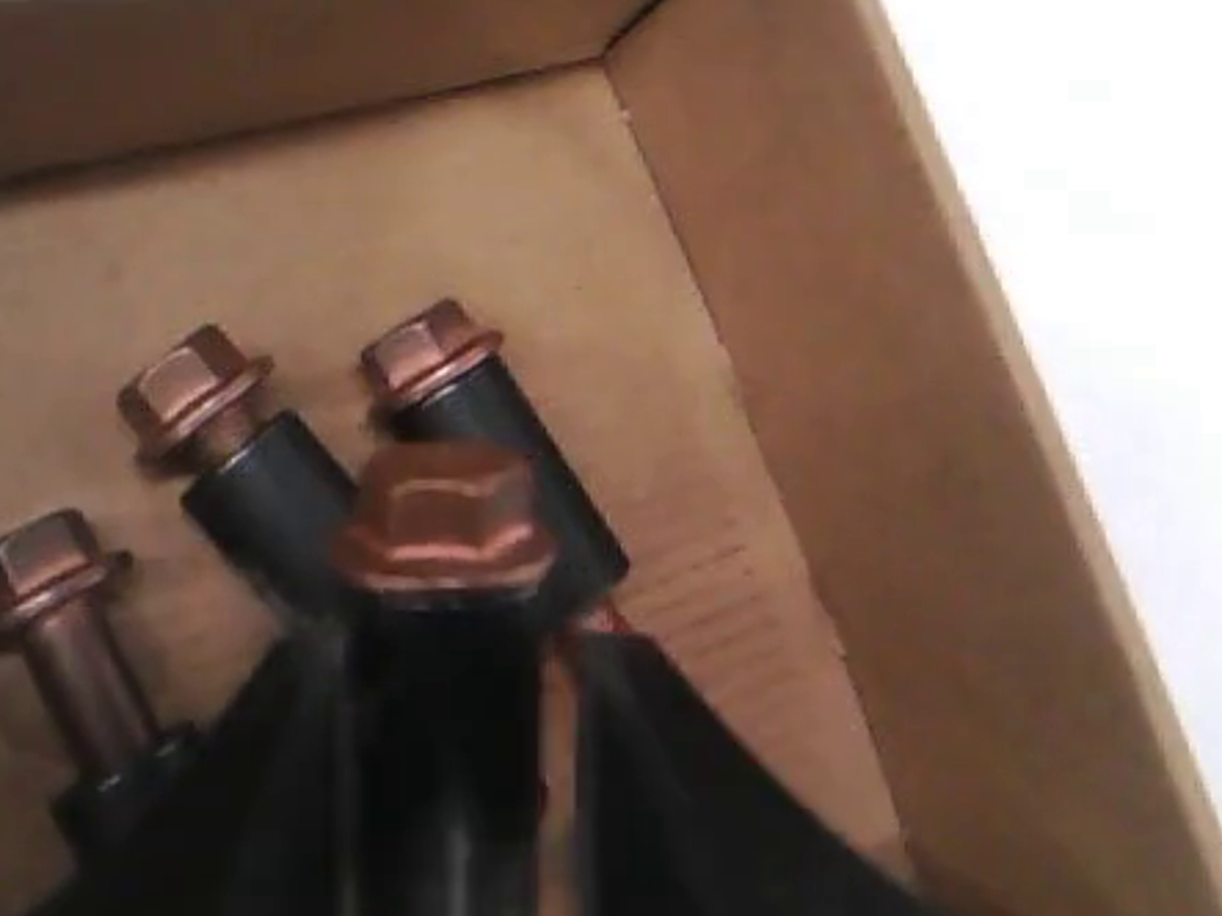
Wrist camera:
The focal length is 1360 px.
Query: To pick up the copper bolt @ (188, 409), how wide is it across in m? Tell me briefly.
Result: The copper bolt @ (188, 409) is roughly 0.019 m across.
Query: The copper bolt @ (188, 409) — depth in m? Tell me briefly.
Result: The distance between the lens and the copper bolt @ (188, 409) is 0.170 m.
